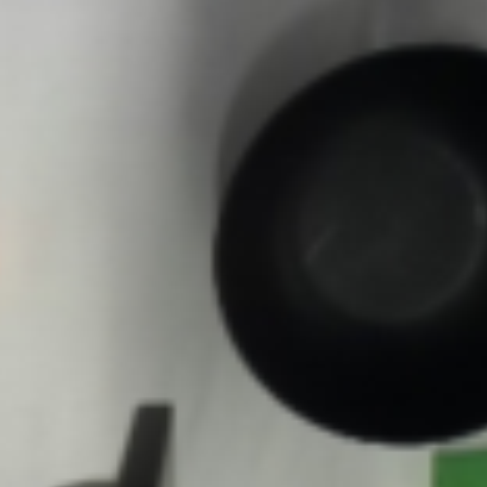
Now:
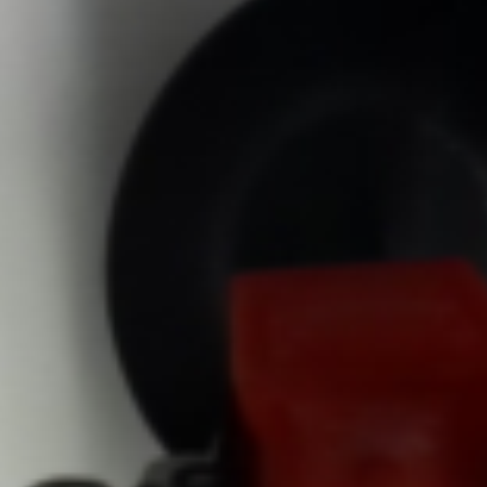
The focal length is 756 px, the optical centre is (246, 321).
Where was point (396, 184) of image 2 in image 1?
[414, 190]
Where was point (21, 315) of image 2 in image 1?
[141, 248]
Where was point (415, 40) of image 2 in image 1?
[440, 97]
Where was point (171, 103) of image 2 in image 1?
[274, 128]
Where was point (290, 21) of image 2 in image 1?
[357, 81]
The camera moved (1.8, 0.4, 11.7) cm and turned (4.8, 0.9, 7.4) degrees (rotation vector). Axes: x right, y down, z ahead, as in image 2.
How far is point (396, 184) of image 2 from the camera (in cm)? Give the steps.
Same point in image 1: (414, 190)
Lens distortion: small
Corrected for the turn = (414, 190) rotated by (-4.8, -0.9, -7.4) degrees = (386, 235)
Parallax in y = 235 - 184 = 51 px
Pixels from centre = 235 - 321 = -86 px
Depth = (focal length × move down - pixels from centre × move ahead) / parallax = (756 × 0.4 - (-86) × 11.7) / 51 = (302.4 - (-1006.2)) / 51 = 1308.6 / 51 = 25.7 cm
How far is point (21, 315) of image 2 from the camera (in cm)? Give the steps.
Same point in image 1: (141, 248)
Lens distortion: small
Corrected for the turn = (141, 248) rotated by (-4.8, -0.9, -7.4) degrees = (125, 326)
Parallax in x = 125 - 21 = 104 px
Pixels from centre = 125 - 246 = -121 px
Depth = (focal length × move right - pixels from centre × move ahead) / parallax = (756 × 1.8 - (-121) × 11.7) / 104 = (1360.8 - (-1415.7)) / 104 = 2776.5 / 104 = 26.7 cm
